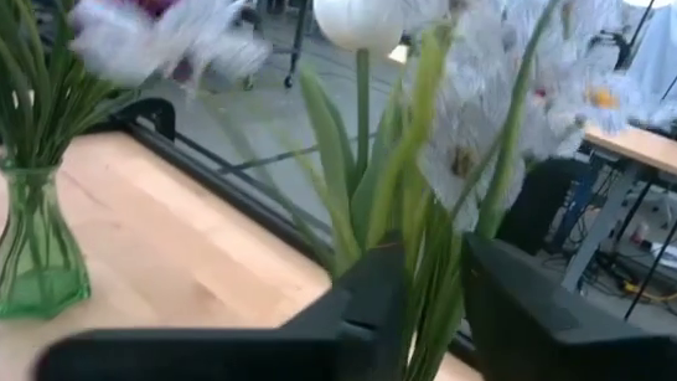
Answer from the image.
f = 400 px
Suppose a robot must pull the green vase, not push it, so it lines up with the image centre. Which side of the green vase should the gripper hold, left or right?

Right.

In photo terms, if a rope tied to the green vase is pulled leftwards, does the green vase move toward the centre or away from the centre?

Away from the centre.

